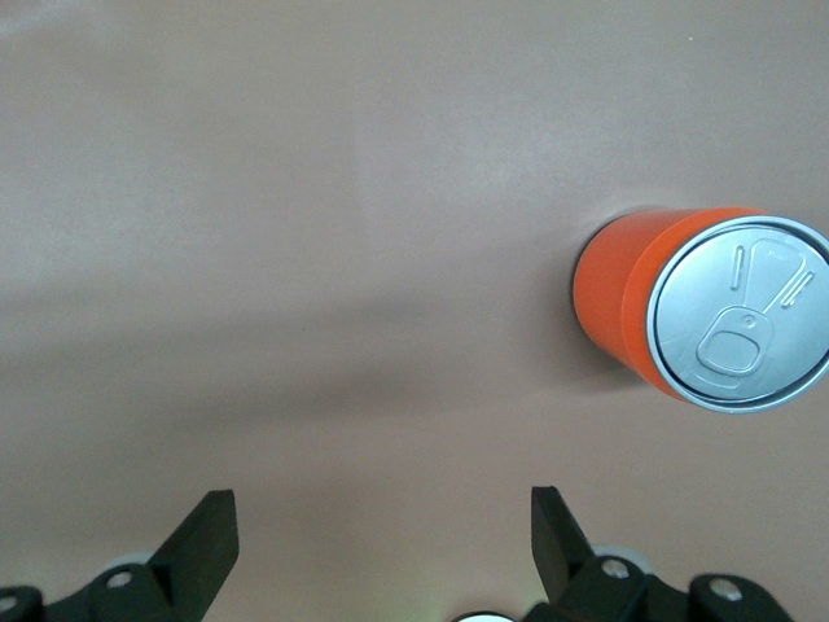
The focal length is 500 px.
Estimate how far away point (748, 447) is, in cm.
64.3
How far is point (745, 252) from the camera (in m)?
0.40
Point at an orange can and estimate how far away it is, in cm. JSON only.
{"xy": [706, 298], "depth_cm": 41.1}
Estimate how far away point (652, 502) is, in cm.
66.4
